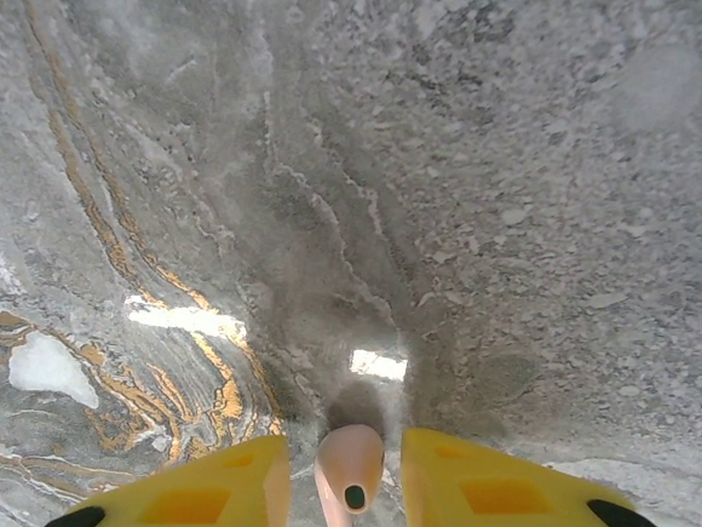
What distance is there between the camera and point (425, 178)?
0.08 metres

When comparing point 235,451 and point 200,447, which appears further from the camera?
point 200,447

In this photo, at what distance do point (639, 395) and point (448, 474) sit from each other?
0.148ft

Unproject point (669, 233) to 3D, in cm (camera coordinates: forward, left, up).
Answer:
(7.8, -5.2, 0.5)

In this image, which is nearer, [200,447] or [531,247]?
[531,247]

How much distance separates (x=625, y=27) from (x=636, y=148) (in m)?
0.02

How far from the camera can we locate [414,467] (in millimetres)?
79

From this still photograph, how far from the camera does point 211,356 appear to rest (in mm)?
97

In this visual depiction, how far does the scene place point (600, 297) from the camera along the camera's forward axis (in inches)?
3.29

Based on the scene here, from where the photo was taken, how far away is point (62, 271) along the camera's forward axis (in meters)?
0.09

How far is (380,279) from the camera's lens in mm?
87

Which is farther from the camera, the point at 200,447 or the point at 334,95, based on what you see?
the point at 200,447

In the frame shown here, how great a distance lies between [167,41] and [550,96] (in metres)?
0.06

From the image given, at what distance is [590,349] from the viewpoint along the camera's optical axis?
8.8 centimetres

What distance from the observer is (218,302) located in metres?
0.09

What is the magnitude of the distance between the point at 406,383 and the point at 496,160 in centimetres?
4.6

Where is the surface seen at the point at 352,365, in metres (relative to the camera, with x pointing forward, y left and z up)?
(0.094, 0.000, -0.020)

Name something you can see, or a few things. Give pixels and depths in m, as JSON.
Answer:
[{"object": "pinkish-white bean-shaped earbud", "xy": [349, 474], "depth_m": 0.091}, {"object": "grey marbled table", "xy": [495, 165], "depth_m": 0.077}]
